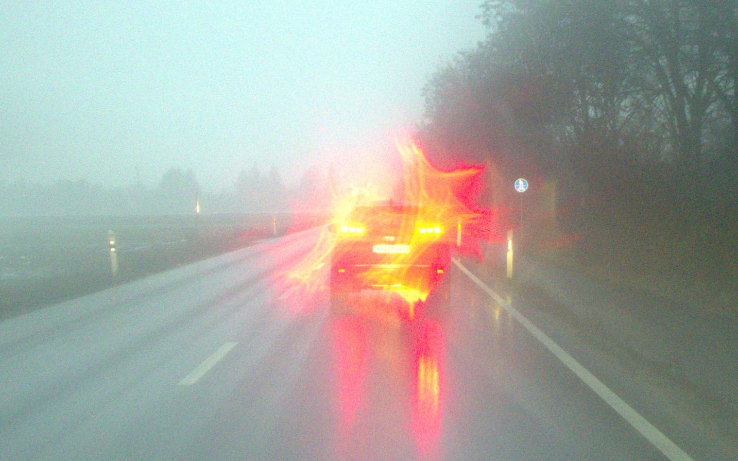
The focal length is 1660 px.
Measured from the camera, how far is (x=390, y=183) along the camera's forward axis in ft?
76.2

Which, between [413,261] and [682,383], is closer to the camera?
[682,383]

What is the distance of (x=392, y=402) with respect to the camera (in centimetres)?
2293

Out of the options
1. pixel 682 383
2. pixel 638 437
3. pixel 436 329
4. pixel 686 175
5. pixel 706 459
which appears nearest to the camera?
pixel 706 459

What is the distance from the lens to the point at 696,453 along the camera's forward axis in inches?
396

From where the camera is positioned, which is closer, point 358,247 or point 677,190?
point 358,247

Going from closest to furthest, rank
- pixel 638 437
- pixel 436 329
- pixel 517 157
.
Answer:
pixel 638 437
pixel 436 329
pixel 517 157

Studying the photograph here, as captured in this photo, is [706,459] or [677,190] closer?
[706,459]

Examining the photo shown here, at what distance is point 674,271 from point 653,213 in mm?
2910

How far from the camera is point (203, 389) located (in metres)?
14.1

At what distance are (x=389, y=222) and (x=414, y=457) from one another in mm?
3223

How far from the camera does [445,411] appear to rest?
23087 millimetres

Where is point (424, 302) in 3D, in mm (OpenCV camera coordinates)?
(765, 990, 23013)

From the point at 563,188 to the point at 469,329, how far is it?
53732mm

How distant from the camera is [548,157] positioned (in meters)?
76.1

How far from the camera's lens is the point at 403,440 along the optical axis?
2287 centimetres

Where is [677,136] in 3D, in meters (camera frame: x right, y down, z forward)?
(7.47, -2.25, 40.05)

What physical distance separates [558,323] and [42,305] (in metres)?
9.53

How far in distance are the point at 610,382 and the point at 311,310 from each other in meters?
9.43

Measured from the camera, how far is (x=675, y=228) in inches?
1459

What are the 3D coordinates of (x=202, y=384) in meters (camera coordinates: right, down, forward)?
(-1.39, 1.28, 13.97)

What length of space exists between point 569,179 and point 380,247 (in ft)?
177

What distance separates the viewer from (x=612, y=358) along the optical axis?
17568mm
